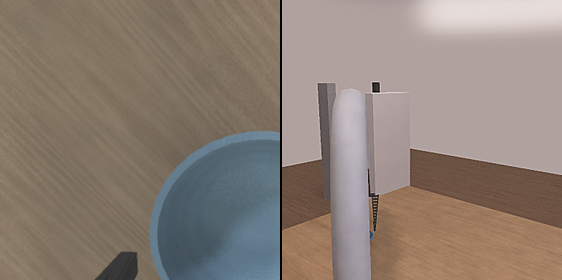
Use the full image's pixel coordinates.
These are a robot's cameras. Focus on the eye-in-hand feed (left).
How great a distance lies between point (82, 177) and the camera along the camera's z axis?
6.97 inches

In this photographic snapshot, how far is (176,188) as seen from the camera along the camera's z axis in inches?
5.72

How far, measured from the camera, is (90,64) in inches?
6.41

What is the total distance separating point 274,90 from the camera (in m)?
0.144

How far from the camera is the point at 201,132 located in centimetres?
15.7

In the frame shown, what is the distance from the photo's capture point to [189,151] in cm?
16.0

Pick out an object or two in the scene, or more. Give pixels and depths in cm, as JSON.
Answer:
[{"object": "bowl", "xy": [260, 233], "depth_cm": 15.6}]

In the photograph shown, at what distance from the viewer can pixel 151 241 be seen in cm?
14.9
